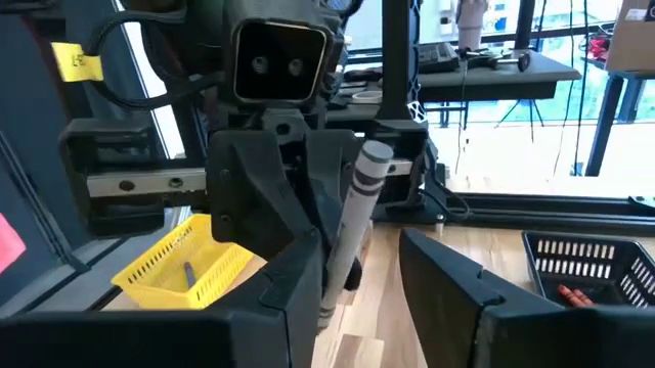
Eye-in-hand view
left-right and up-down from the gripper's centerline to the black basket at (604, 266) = Right by 29.4 centimetres / down by 16.2 centimetres.
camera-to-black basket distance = 37.1 centimetres.
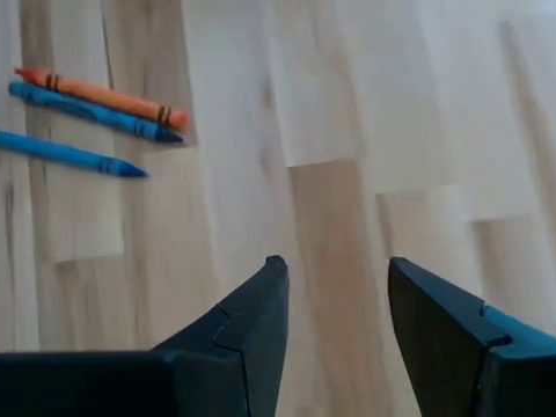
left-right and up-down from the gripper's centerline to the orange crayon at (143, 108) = Left by 9.6 centimetres / up by 3.6 centimetres.
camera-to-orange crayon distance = 19.4 centimetres.
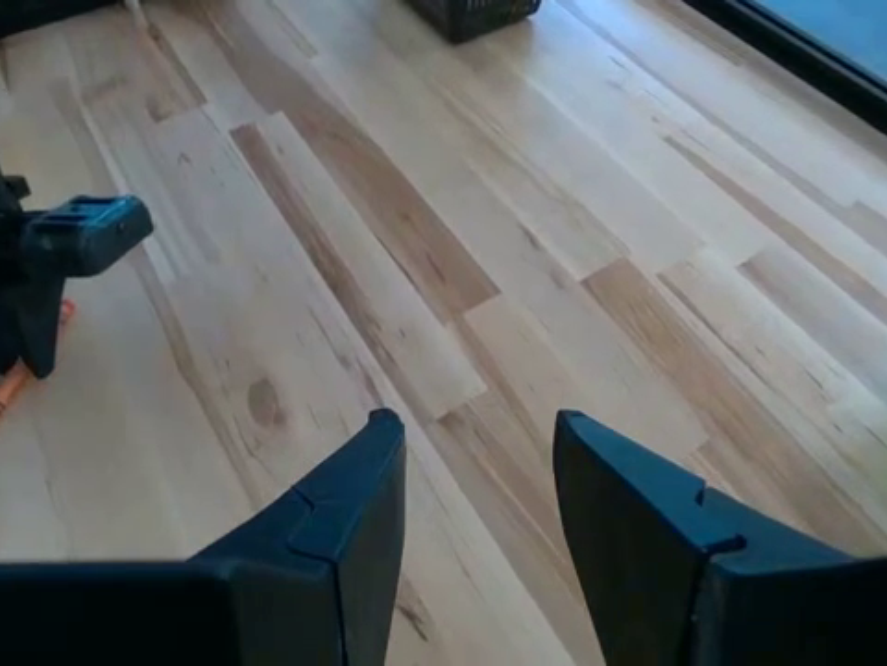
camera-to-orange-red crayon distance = 33.6 centimetres.
